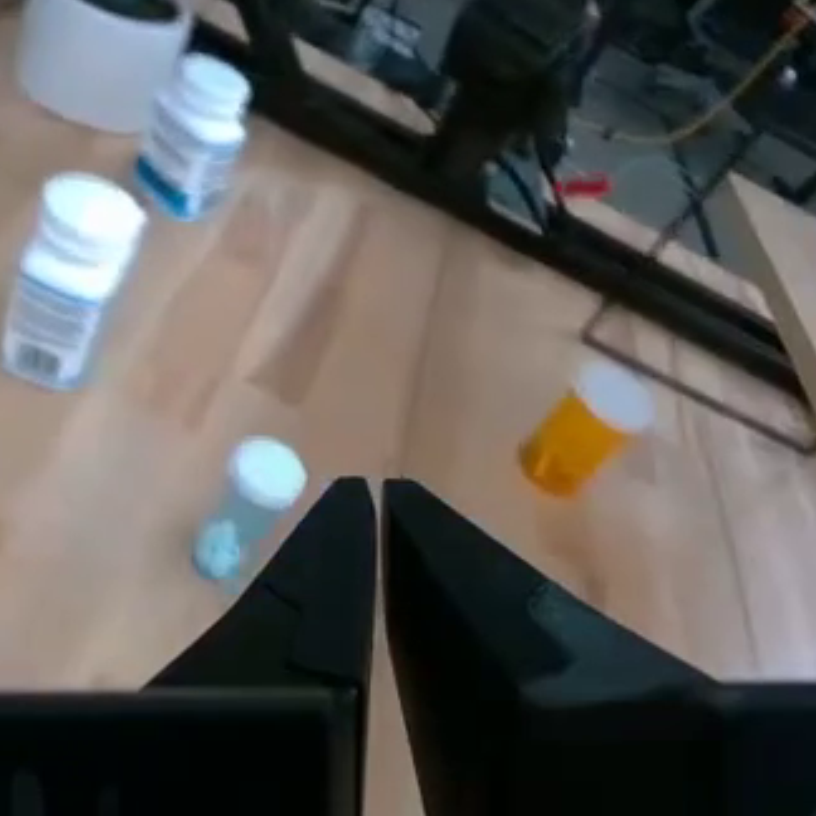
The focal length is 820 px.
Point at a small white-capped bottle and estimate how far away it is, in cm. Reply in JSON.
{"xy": [265, 474], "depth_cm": 29.4}
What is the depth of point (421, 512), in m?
0.09
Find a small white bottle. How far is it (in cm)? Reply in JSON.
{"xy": [94, 215], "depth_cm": 32.0}
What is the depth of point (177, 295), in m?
0.44
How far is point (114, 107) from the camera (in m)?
0.52
